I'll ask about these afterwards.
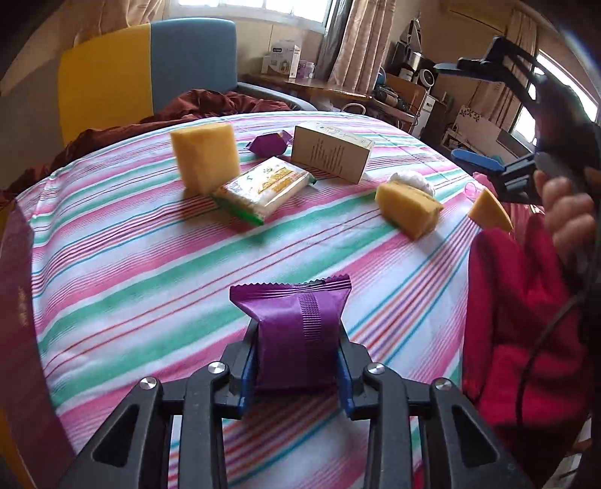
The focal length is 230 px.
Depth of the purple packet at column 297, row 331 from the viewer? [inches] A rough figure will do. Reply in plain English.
The depth at the purple packet at column 297, row 331 is 4 inches.

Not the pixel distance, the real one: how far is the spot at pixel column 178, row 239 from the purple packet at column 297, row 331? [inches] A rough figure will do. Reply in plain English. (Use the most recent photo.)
The straight-line distance between the spot at pixel column 178, row 239 and the purple packet at column 297, row 331 is 5 inches.

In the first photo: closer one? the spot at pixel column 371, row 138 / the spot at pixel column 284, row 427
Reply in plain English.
For the spot at pixel column 371, row 138 versus the spot at pixel column 284, row 427, closer to the camera is the spot at pixel column 284, row 427.

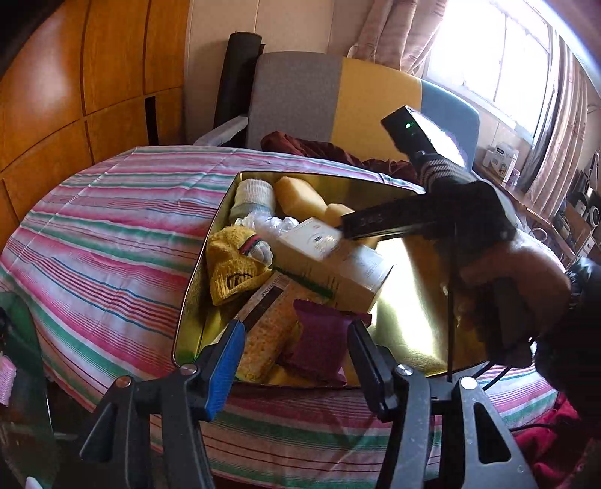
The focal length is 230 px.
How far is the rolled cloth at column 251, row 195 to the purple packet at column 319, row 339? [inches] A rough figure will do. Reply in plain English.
The purple packet at column 319, row 339 lies at a distance from the rolled cloth at column 251, row 195 of about 8 inches.

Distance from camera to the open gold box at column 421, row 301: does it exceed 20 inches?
No

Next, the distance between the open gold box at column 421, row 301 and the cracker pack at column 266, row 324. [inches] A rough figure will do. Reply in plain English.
The distance separating the open gold box at column 421, row 301 and the cracker pack at column 266, row 324 is roughly 7 inches.

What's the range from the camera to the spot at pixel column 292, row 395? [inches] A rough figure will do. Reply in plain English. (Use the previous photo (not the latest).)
The camera's distance to the spot at pixel column 292, row 395 comes out to 4 inches.

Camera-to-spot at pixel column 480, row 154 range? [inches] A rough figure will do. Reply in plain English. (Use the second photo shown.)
The estimated depth of the spot at pixel column 480, row 154 from the camera is 40 inches.

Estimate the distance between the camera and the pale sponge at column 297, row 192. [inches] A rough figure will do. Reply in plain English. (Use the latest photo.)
Relative to the camera, the pale sponge at column 297, row 192 sits at a depth of 10 inches.

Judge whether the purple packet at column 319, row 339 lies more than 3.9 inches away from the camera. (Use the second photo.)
Yes

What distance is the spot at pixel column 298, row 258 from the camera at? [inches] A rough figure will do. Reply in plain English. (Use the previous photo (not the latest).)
The camera sees the spot at pixel column 298, row 258 at a depth of 7 inches.

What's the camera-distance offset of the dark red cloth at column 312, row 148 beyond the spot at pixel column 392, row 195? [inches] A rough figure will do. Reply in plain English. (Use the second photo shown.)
How much farther the dark red cloth at column 312, row 148 is than the spot at pixel column 392, row 195 from the camera: 10 inches.

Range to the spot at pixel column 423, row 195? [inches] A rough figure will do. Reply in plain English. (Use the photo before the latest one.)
Looking through the camera, the spot at pixel column 423, row 195 is about 9 inches away.

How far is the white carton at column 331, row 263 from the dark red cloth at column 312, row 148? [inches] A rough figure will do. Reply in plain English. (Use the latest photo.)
The estimated distance from the dark red cloth at column 312, row 148 to the white carton at column 331, row 263 is 20 inches.

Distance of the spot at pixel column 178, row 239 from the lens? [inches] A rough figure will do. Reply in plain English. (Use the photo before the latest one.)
From the lens, the spot at pixel column 178, row 239 is about 6 inches away.

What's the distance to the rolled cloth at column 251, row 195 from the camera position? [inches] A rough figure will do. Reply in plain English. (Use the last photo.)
By my estimate, the rolled cloth at column 251, row 195 is 11 inches from the camera.

